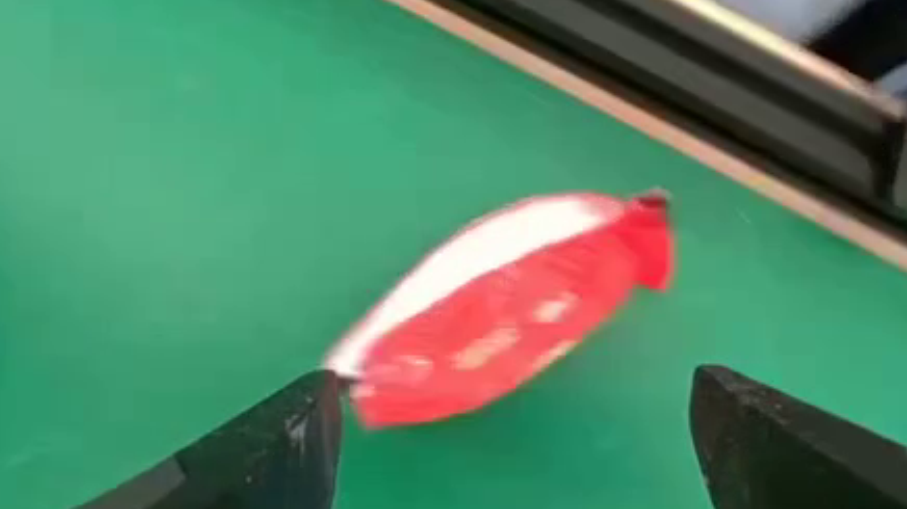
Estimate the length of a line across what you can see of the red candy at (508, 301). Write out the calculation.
Real size ≈ 3.9 cm
Opposite edges: (462, 232), (550, 363)
Apparent size = √((550 − 462)² + (363 − 232)²) = 158 px
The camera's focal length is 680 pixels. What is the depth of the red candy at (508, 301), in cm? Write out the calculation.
Distance from the camera = focal length × real size ÷ apparent size = 680 × 3.9 ÷ 158 = 16.8 cm
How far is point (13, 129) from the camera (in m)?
0.173
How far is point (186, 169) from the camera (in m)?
0.175
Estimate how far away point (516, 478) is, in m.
0.175
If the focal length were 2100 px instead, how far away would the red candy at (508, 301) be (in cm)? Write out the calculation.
Distance from the camera = focal length × real size ÷ apparent size = 2100 × 3.9 ÷ 158 = 51.8 cm
